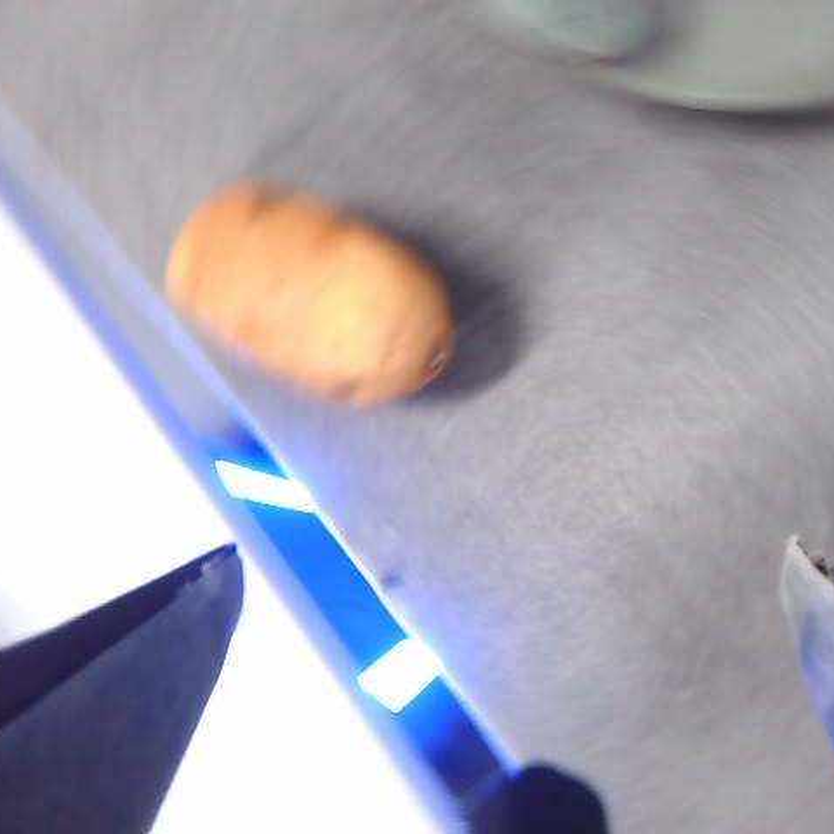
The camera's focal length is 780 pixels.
Gripper needs to go left or right to reach the potato at <308, 296>? Tell me briefly.
=> Left, no doubt.
how far ahead of the gripper tips is the potato at <308, 296> along its axis
Report lengths in centimetres. No need to be exact. Tell me briefly.
=> About 11 centimeters along the axis.
Please tell me how far I should go up or down in the gripper frame to center on the potato at <308, 296>. Report lengths in centimetres. No need to be exact. Tell me briefly.
=> Offset is 2 centimeters up.
